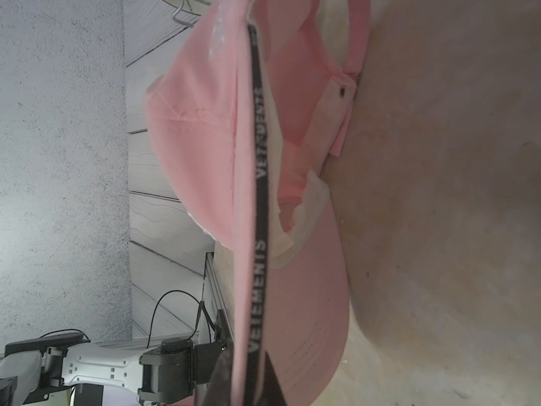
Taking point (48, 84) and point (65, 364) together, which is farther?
point (48, 84)

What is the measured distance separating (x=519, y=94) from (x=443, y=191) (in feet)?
0.151

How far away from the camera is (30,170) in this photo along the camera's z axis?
49.5cm

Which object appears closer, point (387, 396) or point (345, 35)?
point (387, 396)

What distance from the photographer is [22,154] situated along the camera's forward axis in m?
0.482

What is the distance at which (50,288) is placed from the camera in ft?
1.902

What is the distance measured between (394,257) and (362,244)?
27 mm

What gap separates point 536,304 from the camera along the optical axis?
0.365 ft

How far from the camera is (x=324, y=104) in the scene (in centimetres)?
19.8

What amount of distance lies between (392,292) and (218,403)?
139 mm

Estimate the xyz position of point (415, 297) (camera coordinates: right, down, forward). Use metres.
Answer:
(0.082, 0.051, 0.157)

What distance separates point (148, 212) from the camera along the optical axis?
617 mm

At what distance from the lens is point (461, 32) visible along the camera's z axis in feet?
0.462

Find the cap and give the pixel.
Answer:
(198,123)

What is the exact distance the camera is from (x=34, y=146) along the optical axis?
0.487 m

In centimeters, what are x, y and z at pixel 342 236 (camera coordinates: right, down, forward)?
(5.6, 2.6, 21.6)

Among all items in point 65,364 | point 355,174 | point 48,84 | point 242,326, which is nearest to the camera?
point 242,326

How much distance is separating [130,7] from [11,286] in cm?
63.9
